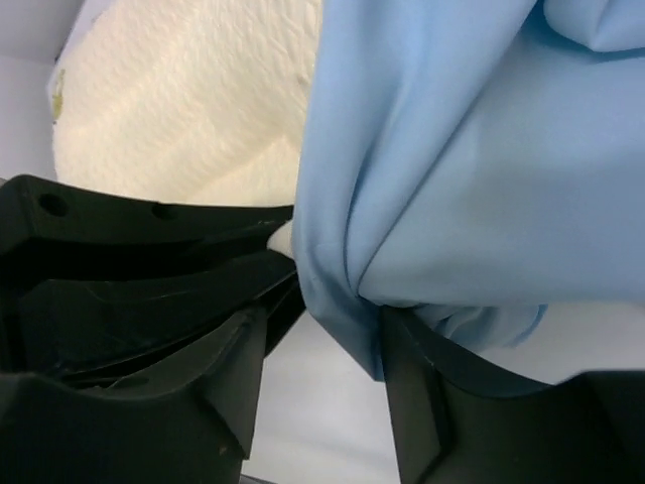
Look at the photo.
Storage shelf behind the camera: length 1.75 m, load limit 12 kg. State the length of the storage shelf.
1.75 m

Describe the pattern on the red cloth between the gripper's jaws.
The cloth is light blue and plain.

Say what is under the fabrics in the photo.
A white surface is under the fabrics.

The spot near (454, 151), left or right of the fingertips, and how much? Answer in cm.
4.4 cm right

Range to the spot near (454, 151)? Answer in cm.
~12.6 cm

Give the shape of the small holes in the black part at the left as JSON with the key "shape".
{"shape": "round"}

